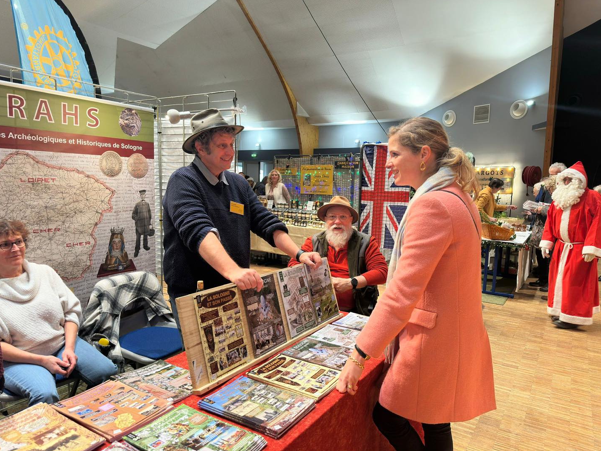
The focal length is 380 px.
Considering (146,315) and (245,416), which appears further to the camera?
(146,315)

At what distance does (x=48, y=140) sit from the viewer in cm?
288

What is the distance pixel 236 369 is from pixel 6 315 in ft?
4.83

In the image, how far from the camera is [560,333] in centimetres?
422

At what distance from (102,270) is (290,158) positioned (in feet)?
23.6

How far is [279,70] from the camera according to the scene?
35.1ft

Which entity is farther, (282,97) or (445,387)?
(282,97)

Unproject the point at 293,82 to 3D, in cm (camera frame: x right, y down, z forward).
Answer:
(-19, -406, 1083)

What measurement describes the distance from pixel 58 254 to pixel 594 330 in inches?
216

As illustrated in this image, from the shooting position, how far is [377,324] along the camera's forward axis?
1200 mm

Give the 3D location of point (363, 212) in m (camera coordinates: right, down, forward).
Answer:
(0.87, -0.17, 5.24)

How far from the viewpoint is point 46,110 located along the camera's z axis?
2.84 metres

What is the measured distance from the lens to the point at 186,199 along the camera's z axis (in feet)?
5.04

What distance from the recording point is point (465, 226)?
3.92 ft

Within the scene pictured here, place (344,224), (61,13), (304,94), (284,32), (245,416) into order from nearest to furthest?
1. (245,416)
2. (344,224)
3. (61,13)
4. (284,32)
5. (304,94)

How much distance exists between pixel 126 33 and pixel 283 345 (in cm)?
763

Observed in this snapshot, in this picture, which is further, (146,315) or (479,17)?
(479,17)

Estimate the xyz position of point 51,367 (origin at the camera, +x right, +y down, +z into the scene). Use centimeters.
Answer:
(-131, 75, 201)

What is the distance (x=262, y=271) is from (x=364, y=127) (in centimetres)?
710

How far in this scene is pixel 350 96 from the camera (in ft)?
34.6

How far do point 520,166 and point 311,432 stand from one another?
9.10m

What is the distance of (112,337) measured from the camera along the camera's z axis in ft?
8.15

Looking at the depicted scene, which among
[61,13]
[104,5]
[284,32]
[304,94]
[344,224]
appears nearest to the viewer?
[344,224]
